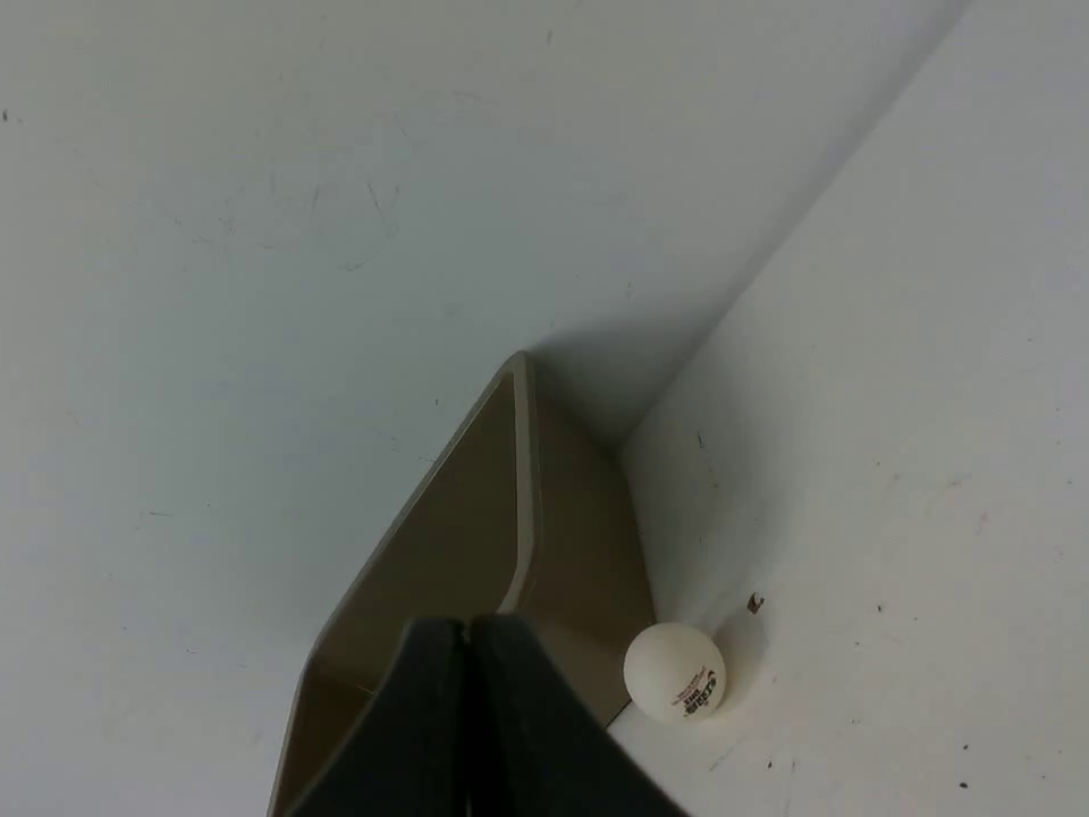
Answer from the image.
the white table tennis ball depth (from camera) = 412 millimeters
the white table tennis ball grasp width = 40 millimeters
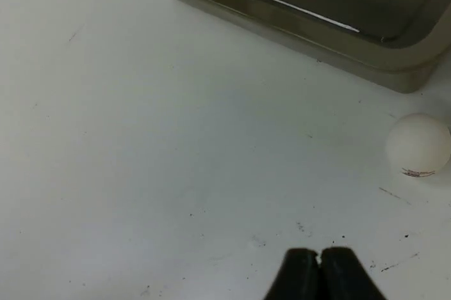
the white table tennis ball near [418, 141] depth (from camera) = 346 millimeters
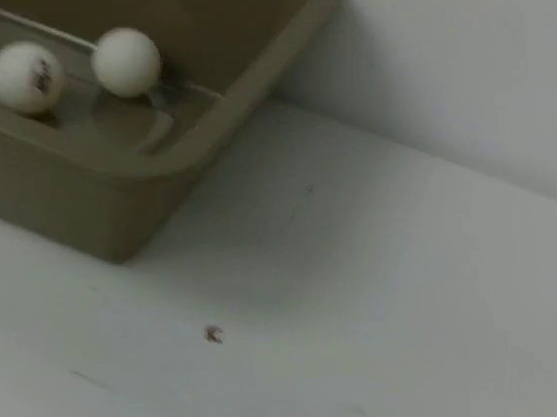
the white table tennis ball near [125, 58] depth (from camera) = 528 millimeters
